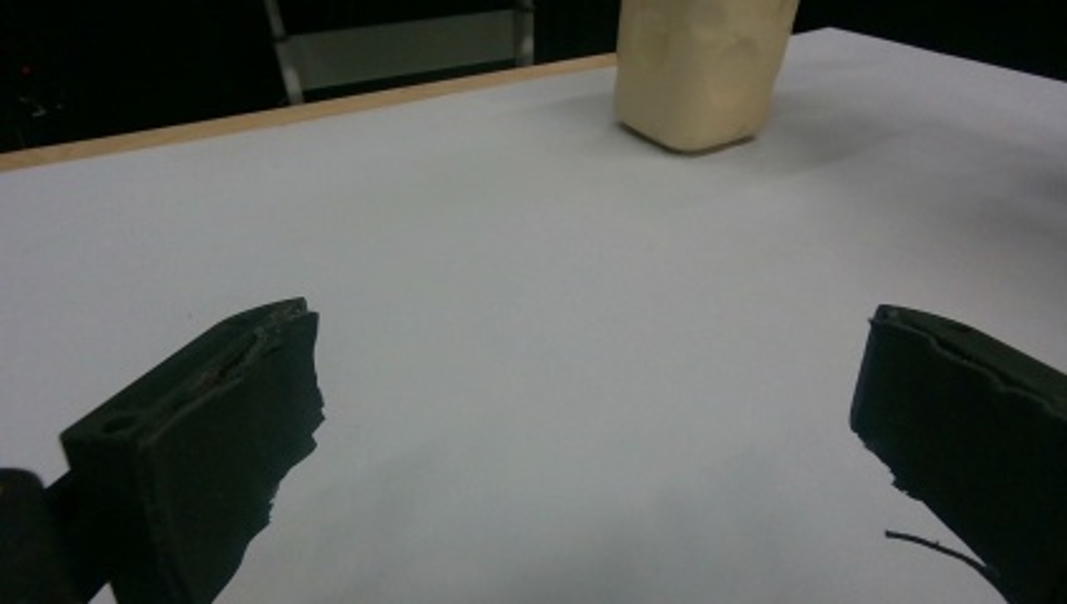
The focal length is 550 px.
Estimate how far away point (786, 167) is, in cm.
33.7
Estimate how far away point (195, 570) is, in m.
0.06
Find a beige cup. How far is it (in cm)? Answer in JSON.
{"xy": [700, 46], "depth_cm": 30.1}
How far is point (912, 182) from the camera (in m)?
0.32
